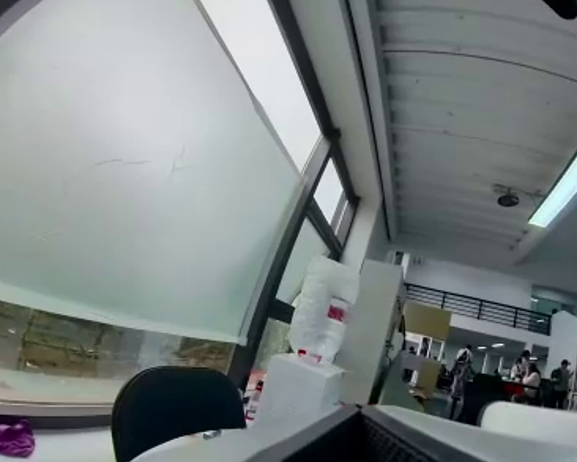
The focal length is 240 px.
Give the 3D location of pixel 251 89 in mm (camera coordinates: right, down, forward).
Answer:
(-219, -746, 1261)

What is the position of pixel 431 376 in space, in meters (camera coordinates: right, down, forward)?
(2.447, 2.540, 3.155)

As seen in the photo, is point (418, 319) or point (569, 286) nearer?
point (569, 286)

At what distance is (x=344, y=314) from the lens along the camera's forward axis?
940 millimetres

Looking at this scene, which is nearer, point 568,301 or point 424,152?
point 424,152

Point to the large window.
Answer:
[89,183]

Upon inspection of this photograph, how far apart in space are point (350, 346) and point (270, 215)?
1.298 metres

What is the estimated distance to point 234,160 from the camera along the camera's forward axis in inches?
49.11

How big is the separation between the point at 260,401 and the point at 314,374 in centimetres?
26.9

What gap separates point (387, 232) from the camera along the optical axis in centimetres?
316.8

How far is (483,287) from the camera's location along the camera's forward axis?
13.131 feet

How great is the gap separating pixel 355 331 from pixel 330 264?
123.3 cm

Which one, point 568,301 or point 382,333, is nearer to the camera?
point 382,333

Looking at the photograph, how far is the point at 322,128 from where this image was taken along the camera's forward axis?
1923mm

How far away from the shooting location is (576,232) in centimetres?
151.6

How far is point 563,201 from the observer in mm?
1142

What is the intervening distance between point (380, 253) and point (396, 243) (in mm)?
536

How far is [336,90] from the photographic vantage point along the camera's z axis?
1.650m
